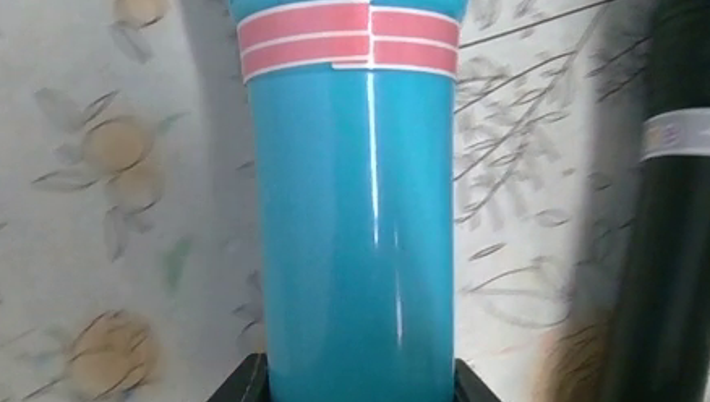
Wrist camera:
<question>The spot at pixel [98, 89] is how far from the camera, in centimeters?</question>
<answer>About 14.8 cm.</answer>
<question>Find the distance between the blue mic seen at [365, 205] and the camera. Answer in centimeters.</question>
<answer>About 10.4 cm from the camera.</answer>
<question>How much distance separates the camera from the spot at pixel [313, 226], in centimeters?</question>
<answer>Its depth is about 10.5 cm.</answer>
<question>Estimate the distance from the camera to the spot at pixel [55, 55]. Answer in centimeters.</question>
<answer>The spot at pixel [55, 55] sits about 14.7 cm away.</answer>
